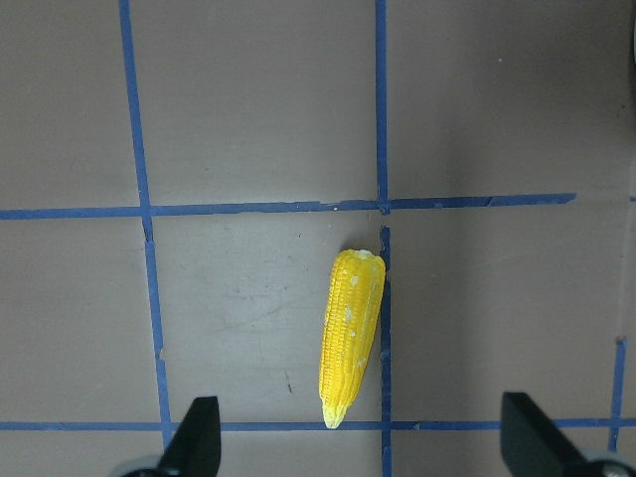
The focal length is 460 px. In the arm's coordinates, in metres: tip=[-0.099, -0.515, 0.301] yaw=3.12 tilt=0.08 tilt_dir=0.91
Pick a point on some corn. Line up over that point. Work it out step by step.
Corn: at (356, 287)
Going straight down, the gripper lands at: (347, 247)
Error right in the image: about 0.008 m
Error up in the image: about -0.032 m
Image right, in the arm's axes = (cos(yaw), sin(yaw)) = (cos(3.12), sin(3.12)) = (-1.000, 0.022)
Image up, in the arm's axes = (-sin(yaw), cos(yaw)) = (-0.022, -1.000)
Move = error right * image right + error up * image up = 0.008 * (-1.000, 0.022) + (-0.032) * (-0.022, -1.000) = (-0.007, 0.032) m
Goal = tip + move = (-0.099, -0.515) + (-0.007, 0.032) = (-0.106, -0.483) m
Distance to move = sqrt((-0.007)^2 + 0.032^2) = 0.033 m
Lined up already (within 0.02 m)? 0.033 >= 0.02, so no
